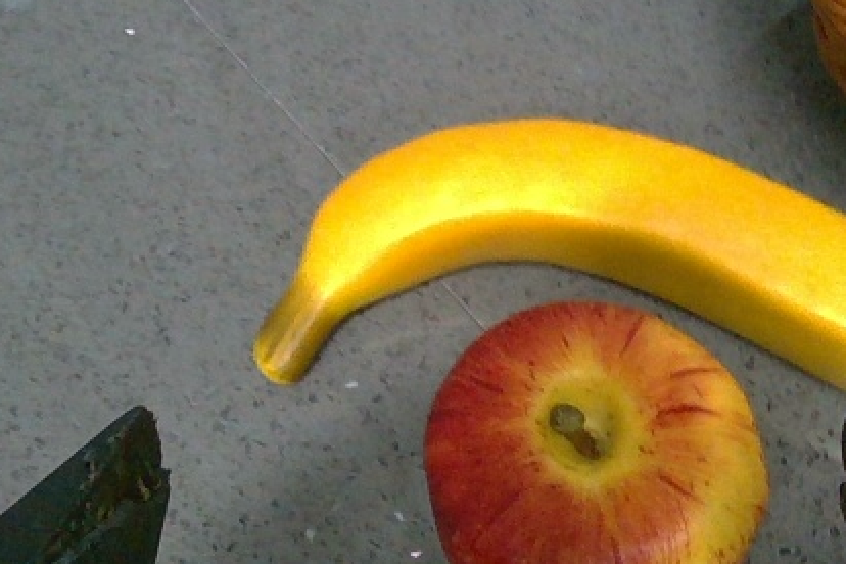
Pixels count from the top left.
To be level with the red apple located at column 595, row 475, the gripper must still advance 3.1 cm.
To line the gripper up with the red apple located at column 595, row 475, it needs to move 2.5 cm right.
